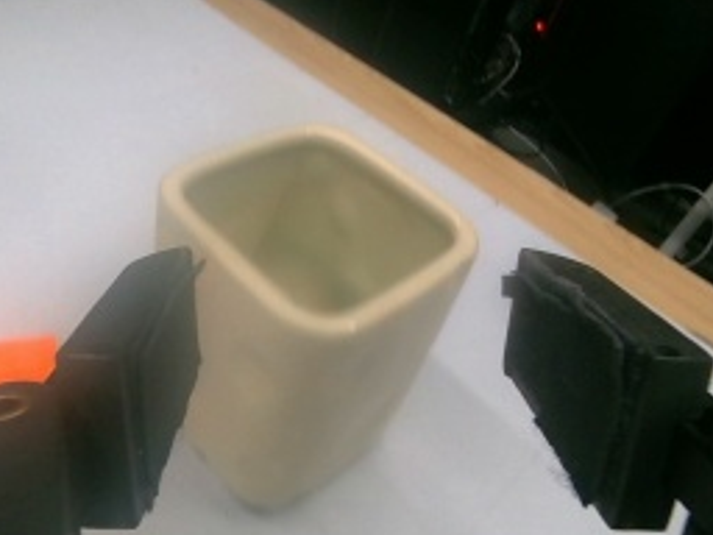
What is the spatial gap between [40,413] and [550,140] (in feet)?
6.575

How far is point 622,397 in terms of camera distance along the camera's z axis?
77 mm

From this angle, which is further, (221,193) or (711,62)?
(711,62)

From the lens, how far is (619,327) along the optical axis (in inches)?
3.13

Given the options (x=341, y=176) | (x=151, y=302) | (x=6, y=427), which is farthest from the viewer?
(x=341, y=176)

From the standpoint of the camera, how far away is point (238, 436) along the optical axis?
19.2 centimetres

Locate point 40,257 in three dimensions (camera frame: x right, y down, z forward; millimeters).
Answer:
(-154, -5, 282)

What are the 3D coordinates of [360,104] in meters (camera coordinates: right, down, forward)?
(0.003, -0.136, 0.511)

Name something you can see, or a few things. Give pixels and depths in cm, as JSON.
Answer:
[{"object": "cup", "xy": [316, 319], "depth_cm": 15.3}]

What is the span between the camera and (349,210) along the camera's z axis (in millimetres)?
228

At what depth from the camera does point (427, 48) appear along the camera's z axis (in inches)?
61.29

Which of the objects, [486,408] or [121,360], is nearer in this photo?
[121,360]

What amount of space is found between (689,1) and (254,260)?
152.4cm

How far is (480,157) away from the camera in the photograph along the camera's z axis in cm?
49.6

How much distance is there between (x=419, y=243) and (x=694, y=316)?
0.922ft

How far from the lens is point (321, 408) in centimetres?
17.7

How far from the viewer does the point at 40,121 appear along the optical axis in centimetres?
35.8

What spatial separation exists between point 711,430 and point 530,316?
3.1 centimetres
